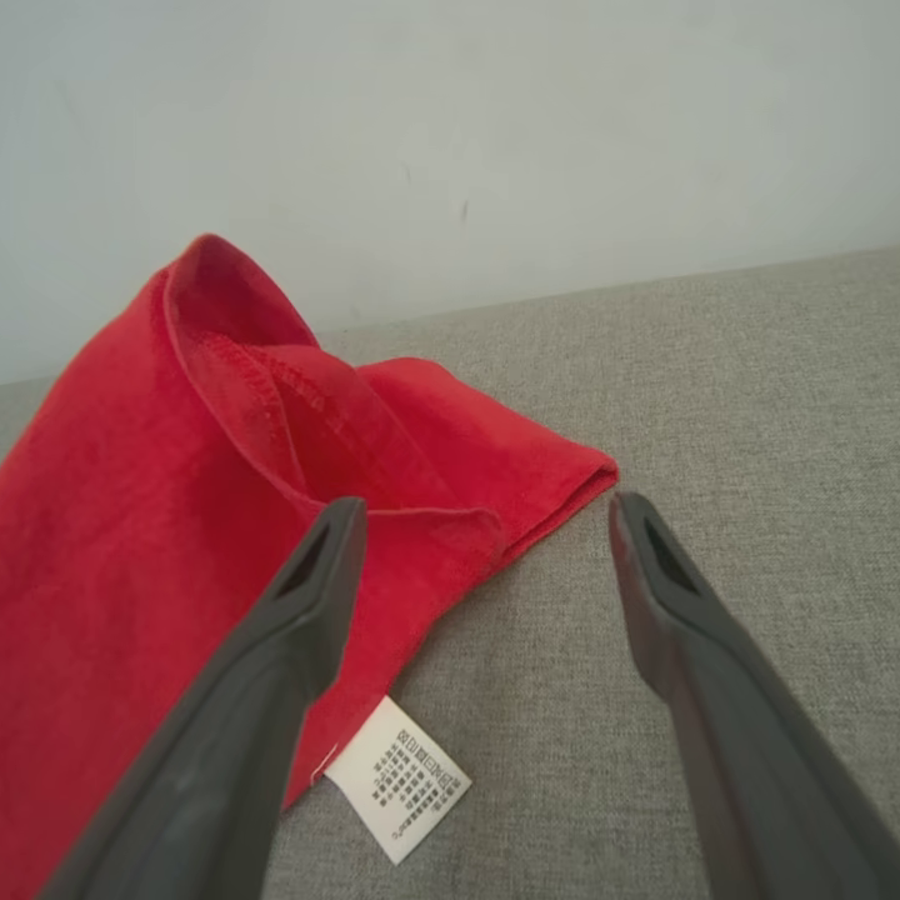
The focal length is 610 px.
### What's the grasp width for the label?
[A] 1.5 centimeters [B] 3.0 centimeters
B

